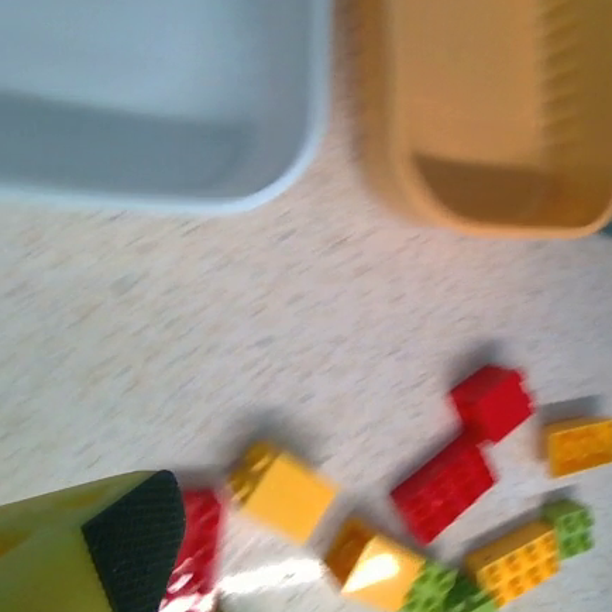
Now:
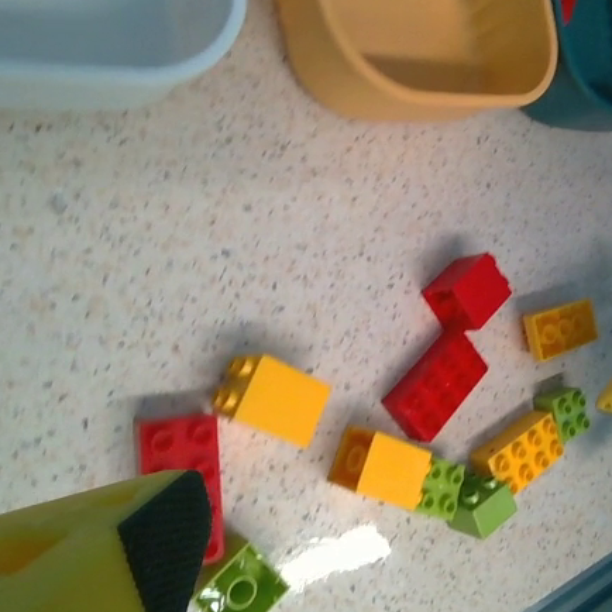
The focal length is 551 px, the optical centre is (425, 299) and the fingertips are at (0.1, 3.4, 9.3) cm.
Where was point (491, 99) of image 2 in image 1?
[545, 230]
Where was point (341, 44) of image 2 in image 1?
[405, 177]
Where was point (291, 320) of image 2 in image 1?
[315, 410]
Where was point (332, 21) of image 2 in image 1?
[394, 155]
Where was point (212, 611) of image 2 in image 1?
out of view
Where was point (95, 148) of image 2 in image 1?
[165, 235]
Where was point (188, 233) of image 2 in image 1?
[235, 319]
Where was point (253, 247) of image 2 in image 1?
[293, 336]
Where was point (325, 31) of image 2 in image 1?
[393, 160]
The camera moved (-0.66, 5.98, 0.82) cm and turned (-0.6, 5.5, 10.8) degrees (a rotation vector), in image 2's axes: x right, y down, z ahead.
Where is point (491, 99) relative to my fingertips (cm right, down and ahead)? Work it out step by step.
In image 1: (545, 230)
Lens distortion: small
Without the rotation = (545, 230) rotated by (0.6, -5.5, -10.8) degrees = (476, 209)
Shift in y = 209 − 99 = 110 px
Pixels from centre = 209 − 299 = -90 px
Depth = (focal length × move down − pixels from centre × move ahead) ÷ shift = (551 × 5.98 − (-90) × 0.82) ÷ 110 = (3294.98 − (-73.8)) ÷ 110 = 3368.78 ÷ 110 = 30.6 cm
Right of the camera = (x − centre x) × depth ÷ focal length = (491 − 425) × 30.6 ÷ 551 = 3.7 cm
Down from the camera = (y − centre y) × depth ÷ focal length = (99 − 299) × 30.6 ÷ 551 = -11.1 cm
From the fingertips = (right, down, depth) − fingertips = (3.7, -11.1, 30.6) − (0.1, 3.4, 9.3) = (3.6, -14.5, 21.3) cm
Would the fingertips close on that exact spot? no
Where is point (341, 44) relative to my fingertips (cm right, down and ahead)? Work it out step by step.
In image 1: (405, 177)
Lens distortion: small
Without the rotation = (405, 177) rotated by (0.6, -5.5, -10.8) degrees = (328, 181)
Shift in y = 181 − 44 = 137 px
Pixels from centre = 181 − 299 = -118 px
Depth = (focal length × move down − pixels from centre × move ahead) ÷ shift = (551 × 5.98 − (-118) × 0.82) ÷ 137 = (3294.98 − (-96.76)) ÷ 137 = 3391.74 ÷ 137 = 24.8 cm
Right of the camera = (x − centre x) × depth ÷ focal length = (341 − 425) × 24.8 ÷ 551 = -3.8 cm
Down from the camera = (y − centre y) × depth ÷ focal length = (44 − 299) × 24.8 ÷ 551 = -11.5 cm
From the fingertips = (right, down, depth) − fingertips = (-3.8, -11.5, 24.8) − (0.1, 3.4, 9.3) = (-3.9, -14.9, 15.5) cm
Would the fingertips close on that exact spot? no
